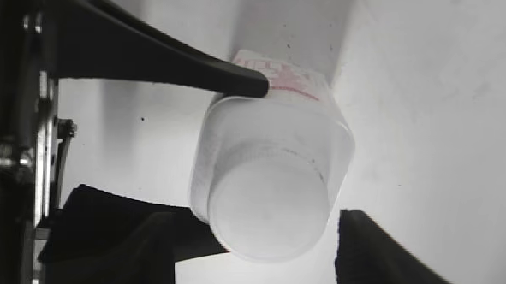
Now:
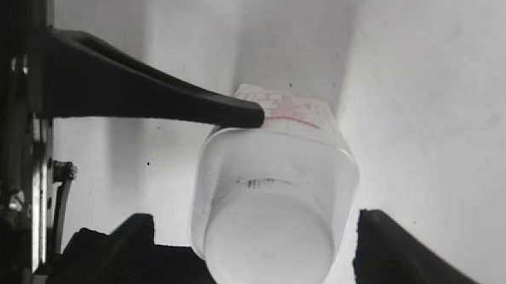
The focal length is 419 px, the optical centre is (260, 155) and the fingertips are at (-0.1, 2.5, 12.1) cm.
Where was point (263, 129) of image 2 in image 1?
[266, 99]
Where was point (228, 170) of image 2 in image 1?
[231, 137]
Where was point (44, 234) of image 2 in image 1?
[48, 189]
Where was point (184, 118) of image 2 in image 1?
[191, 84]
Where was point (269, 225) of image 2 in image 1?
[270, 192]
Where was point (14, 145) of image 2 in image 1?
[25, 104]
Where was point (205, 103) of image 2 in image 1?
[211, 71]
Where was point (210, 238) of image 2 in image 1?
[215, 202]
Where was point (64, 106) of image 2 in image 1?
[78, 68]
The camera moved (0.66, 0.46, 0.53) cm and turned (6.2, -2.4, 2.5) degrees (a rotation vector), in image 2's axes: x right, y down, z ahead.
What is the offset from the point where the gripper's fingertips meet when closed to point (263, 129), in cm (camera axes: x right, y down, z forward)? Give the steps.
In image 1: (266, 99)
Lens distortion: small
With the camera's turn undone = (266, 99) rotated by (-6.2, 2.4, -2.5) degrees = (282, 144)
Parallax in x = 282 - 263 = 19 px
Pixels from centre = 282 - 260 = 22 px
Depth = (focal length * move right - pixels from centre * move ahead) / parallax = (419 * 0.66 - 22 * 0.53) / 19 = (276.54 - 11.66) / 19 = 264.88 / 19 = 13.9 cm
Right of the camera = (x - centre x) * depth / focal length = (263 - 260) * 13.9 / 419 = 0.1 cm
Down from the camera = (y - centre y) * depth / focal length = (129 - 155) * 13.9 / 419 = -0.9 cm
From the fingertips = (right, down, depth) - fingertips = (0.1, -0.9, 13.9) - (-0.1, 2.5, 12.1) = (0.2, -3.4, 1.8) cm
Between the fingers? no
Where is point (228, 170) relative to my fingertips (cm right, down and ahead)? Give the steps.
In image 1: (231, 137)
Lens distortion: small
With the camera's turn undone = (231, 137) rotated by (-6.2, 2.4, -2.5) degrees = (249, 183)
Parallax in x = 249 - 228 = 21 px
Pixels from centre = 249 - 260 = -11 px
Depth = (focal length * move right - pixels from centre * move ahead) / parallax = (419 * 0.66 - (-11) * 0.53) / 21 = (276.54 - (-5.83)) / 21 = 282.37 / 21 = 13.4 cm
Right of the camera = (x - centre x) * depth / focal length = (228 - 260) * 13.4 / 419 = -1.0 cm
Down from the camera = (y - centre y) * depth / focal length = (170 - 155) * 13.4 / 419 = 0.5 cm
From the fingertips = (right, down, depth) - fingertips = (-1.0, 0.5, 13.4) - (-0.1, 2.5, 12.1) = (-0.9, -2.0, 1.3) cm
Between the fingers? no
